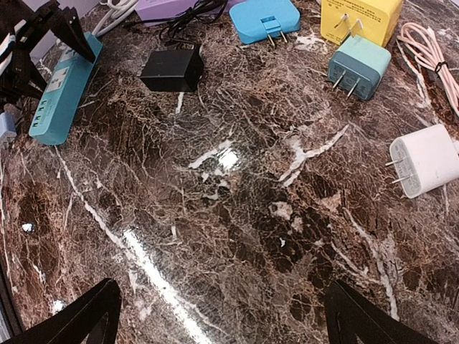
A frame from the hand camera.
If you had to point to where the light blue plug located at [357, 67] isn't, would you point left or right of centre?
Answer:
Left.
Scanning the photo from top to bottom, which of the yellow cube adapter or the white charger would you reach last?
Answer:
The white charger.
